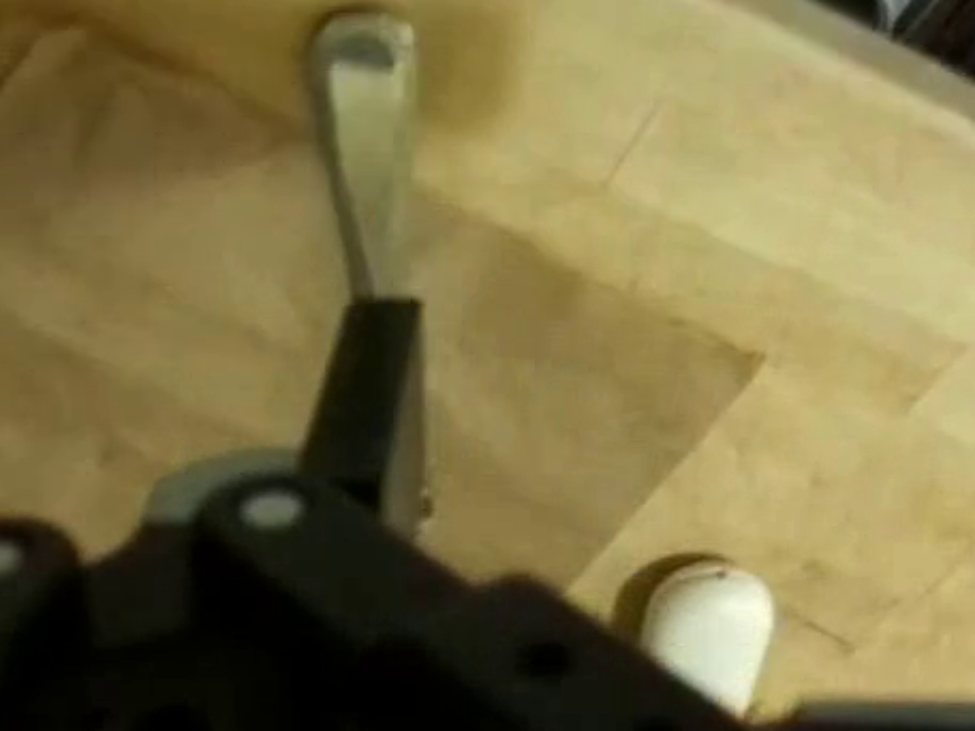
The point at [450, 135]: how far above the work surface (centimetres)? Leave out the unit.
0.0
